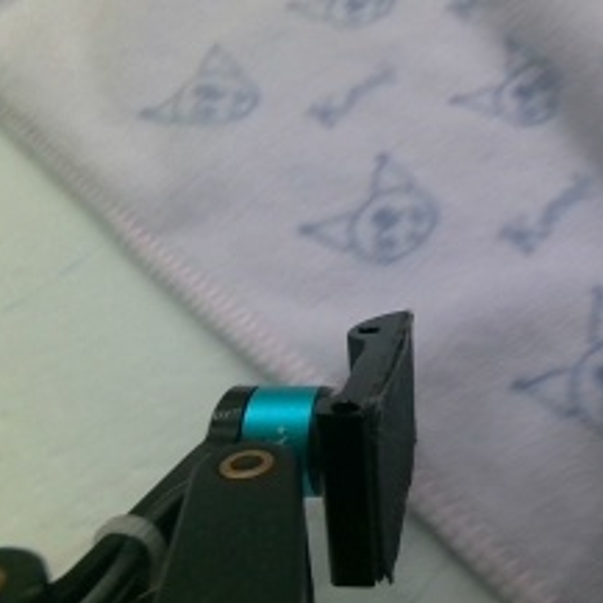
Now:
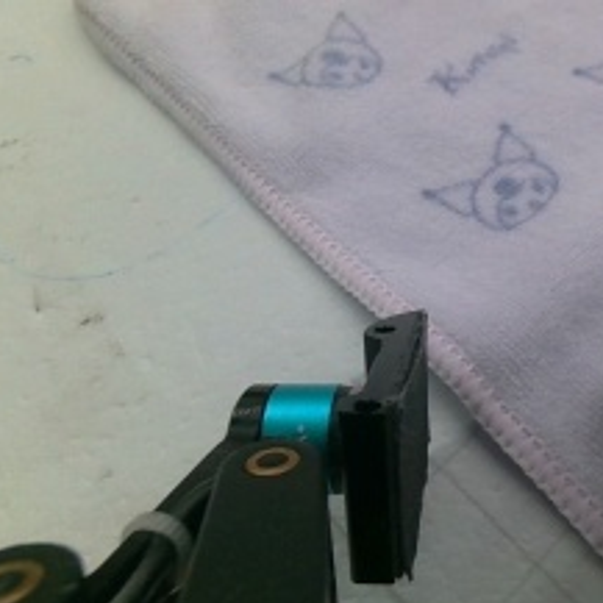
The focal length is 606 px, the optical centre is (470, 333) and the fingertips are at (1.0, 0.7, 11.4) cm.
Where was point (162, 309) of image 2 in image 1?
[20, 364]
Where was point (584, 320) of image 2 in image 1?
[469, 349]
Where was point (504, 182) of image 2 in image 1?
[382, 213]
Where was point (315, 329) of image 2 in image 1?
[185, 376]
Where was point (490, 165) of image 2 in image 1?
[368, 196]
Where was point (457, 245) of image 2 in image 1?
[336, 282]
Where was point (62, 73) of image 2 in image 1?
out of view
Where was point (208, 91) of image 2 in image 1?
[75, 130]
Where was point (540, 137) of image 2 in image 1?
[418, 167]
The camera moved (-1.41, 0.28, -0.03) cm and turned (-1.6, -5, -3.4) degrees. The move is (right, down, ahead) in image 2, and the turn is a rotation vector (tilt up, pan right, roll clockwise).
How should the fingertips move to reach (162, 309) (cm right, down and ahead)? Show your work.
Same point in image 1: (20, 364)
Lens distortion: small
Corrected for the turn = (20, 364) rotated by (1.6, 5, 3.4) degrees = (97, 322)
Shift in x = 97 − 162 = -65 px
Pixels from centre = 97 − 470 = -373 px
Depth = (focal length × move right − pixels from centre × move ahead) / shift = (606 × (-1.41) − (-373) × (-0.03)) / (-65) = (-854.46 − 11.19) / (-65) = -865.65 / (-65) = 13.3 cm
Right of the camera = (x − centre x) × depth / focal length = (162 − 470) × 13.3 / 606 = -6.8 cm
Down from the camera = (y − centre y) × depth / focal length = (309 − 333) × 13.3 / 606 = -0.5 cm
From the fingertips = (right, down, depth) − fingertips = (-6.8, -0.5, 13.3) − (1.0, 0.7, 11.4) = (-7.8, -1.2, 1.9) cm
Between the fingers? no
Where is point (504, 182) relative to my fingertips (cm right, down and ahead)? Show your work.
Same point in image 1: (382, 213)
Lens distortion: small
Corrected for the turn = (382, 213) rotated by (1.6, 5, 3.4) degrees = (443, 193)
Shift in x = 443 − 504 = -61 px
Pixels from centre = 443 − 470 = -27 px
Depth = (focal length × move right − pixels from centre × move ahead) / shift = (606 × (-1.41) − (-27) × (-0.03)) / (-61) = (-854.46 − 0.81) / (-61) = -855.27 / (-61) = 14.0 cm
Right of the camera = (x − centre x) × depth / focal length = (504 − 470) × 14.0 / 606 = 0.8 cm
Down from the camera = (y − centre y) × depth / focal length = (182 − 333) × 14.0 / 606 = -3.5 cm
From the fingertips = (right, down, depth) − fingertips = (0.8, -3.5, 14.0) − (1.0, 0.7, 11.4) = (-0.2, -4.2, 2.6) cm
Between the fingers? no
